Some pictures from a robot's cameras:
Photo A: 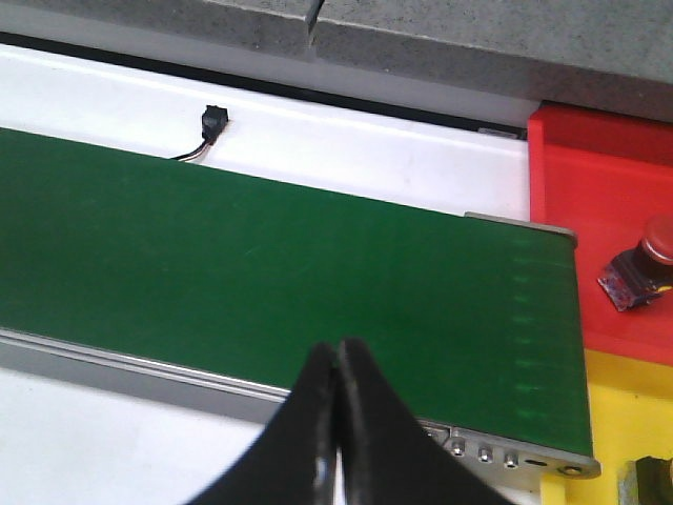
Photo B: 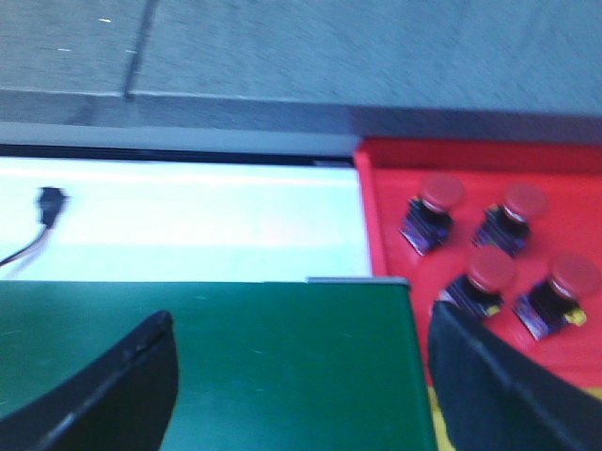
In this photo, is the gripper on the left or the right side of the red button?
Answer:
Left
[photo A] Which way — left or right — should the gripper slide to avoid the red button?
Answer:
Left
